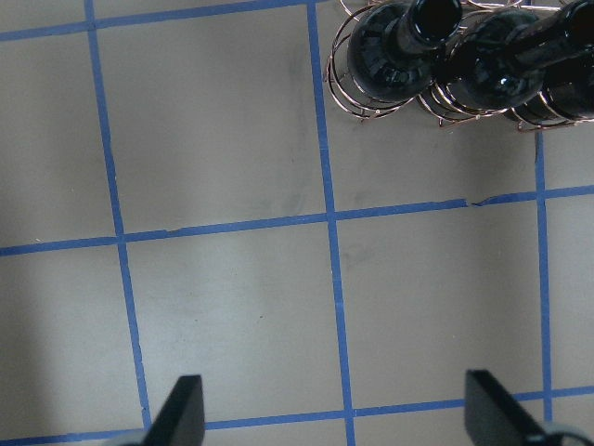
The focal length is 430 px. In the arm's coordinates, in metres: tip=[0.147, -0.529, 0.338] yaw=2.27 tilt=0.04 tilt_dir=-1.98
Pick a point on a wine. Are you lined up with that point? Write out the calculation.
Wine: pixel (394, 44)
Where the gripper would land: (316, 258)
Gap right in the picture ≈ 0.052 m
Gap up in the picture ≈ 0.169 m
Picture right, in the arm's axes = (cos(yaw), sin(yaw)) = (cos(2.27), sin(2.27)) = (-0.644, 0.765)
Picture up, in the arm's axes = (-sin(yaw), cos(yaw)) = (-0.765, -0.644)
Move = gap right × picture right + gap up × picture up = 0.052 × (-0.644, 0.765) + 0.169 × (-0.765, -0.644) = (-0.163, -0.069) m
Goal = tip + move = (0.147, -0.529) + (-0.163, -0.069) = (-0.016, -0.598) m
Length of the move = √((-0.163)² + (-0.069)²) = 0.177 m
Lined up (within 0.02 m)? 0.177 ≥ 0.02, so no
